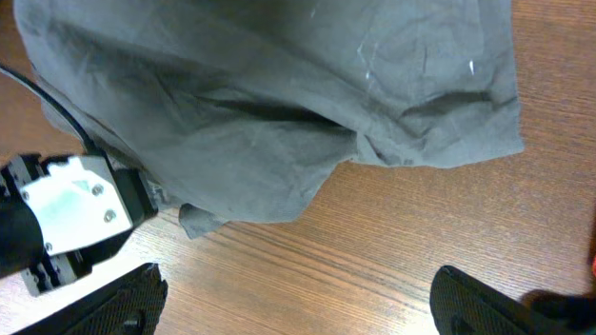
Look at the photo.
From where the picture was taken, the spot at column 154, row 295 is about 0.090m away.
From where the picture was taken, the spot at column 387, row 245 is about 0.291m away.
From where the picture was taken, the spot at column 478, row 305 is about 0.072m away.
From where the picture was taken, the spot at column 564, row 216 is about 0.257m away.
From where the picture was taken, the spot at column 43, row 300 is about 0.397m away.
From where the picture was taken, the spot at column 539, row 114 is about 0.260m away.
